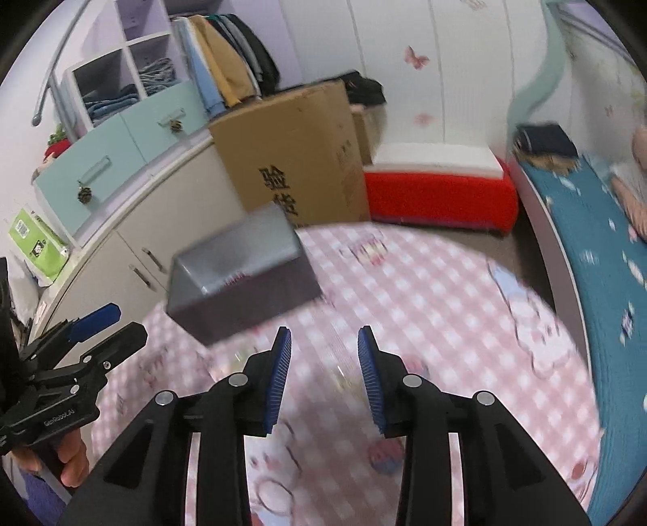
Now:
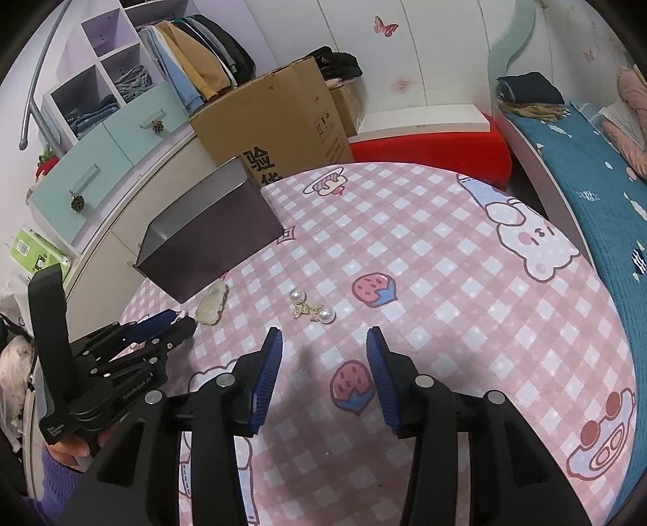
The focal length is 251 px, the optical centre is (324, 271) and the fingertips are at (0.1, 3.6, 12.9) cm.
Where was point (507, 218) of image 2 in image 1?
[525, 315]
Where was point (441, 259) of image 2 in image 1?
[467, 351]
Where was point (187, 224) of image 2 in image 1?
[231, 283]
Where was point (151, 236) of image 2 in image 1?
[183, 279]
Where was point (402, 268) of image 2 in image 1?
[433, 354]
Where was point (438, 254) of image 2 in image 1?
[464, 345]
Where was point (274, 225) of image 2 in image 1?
[314, 287]
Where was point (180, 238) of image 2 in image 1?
[221, 294]
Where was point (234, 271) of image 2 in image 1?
[266, 326]
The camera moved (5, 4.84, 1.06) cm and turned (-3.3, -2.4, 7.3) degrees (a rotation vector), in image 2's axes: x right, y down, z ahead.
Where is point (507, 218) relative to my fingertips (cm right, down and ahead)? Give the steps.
In image 1: (525, 315)
Lens distortion: too large to triangulate
Depth by eye ≈ 15.9 cm
Right of the camera ≈ 14.7 cm
Down from the camera ≈ -4.3 cm
Offset = (right, down, depth) − fingertips = (14.7, -4.3, 15.9) − (0.1, 3.6, 12.9) = (14.6, -7.9, 3.0) cm
If I closed now, would that point be between the fingertips? no
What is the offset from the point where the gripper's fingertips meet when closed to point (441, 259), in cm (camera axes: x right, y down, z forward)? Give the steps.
In image 1: (467, 351)
Lens distortion: too large to triangulate
Depth by eye ≈ 16.3 cm
Right of the camera ≈ 8.2 cm
Down from the camera ≈ -0.8 cm
Offset = (right, down, depth) − fingertips = (8.2, -0.8, 16.3) − (0.1, 3.6, 12.9) = (8.1, -4.4, 3.4) cm
If I closed now, would that point be between the fingertips? no
